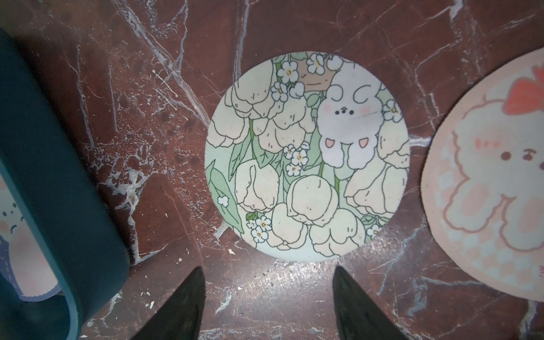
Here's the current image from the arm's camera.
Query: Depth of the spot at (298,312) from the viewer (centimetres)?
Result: 19.8 cm
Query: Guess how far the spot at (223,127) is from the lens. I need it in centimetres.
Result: 18.5 cm
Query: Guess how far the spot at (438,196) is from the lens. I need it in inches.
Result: 6.1 in
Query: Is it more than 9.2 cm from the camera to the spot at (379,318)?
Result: No
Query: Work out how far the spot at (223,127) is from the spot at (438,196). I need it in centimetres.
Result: 19.4 cm
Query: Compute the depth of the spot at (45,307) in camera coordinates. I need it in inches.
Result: 10.8 in
